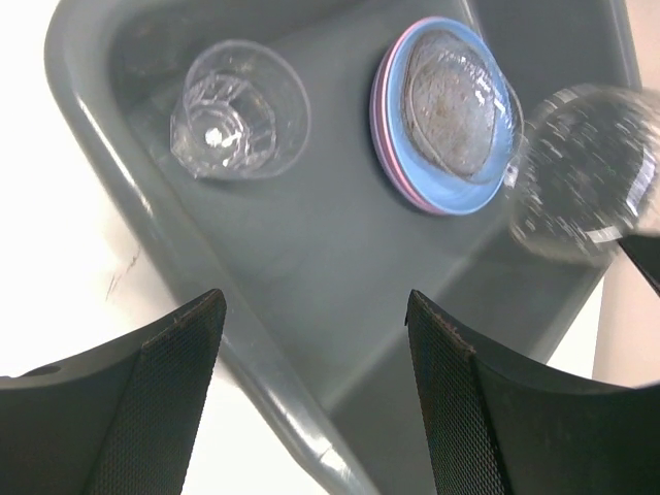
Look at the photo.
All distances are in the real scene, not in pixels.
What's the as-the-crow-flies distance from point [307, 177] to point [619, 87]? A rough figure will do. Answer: Around 36 centimetres.
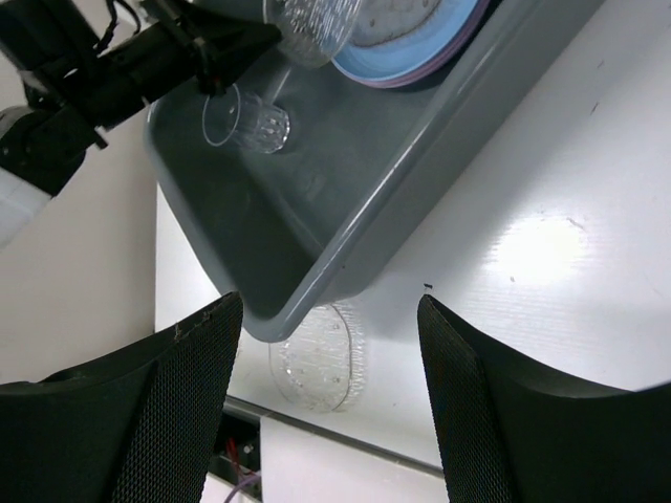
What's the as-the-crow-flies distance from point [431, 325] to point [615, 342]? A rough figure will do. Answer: Around 28 centimetres.
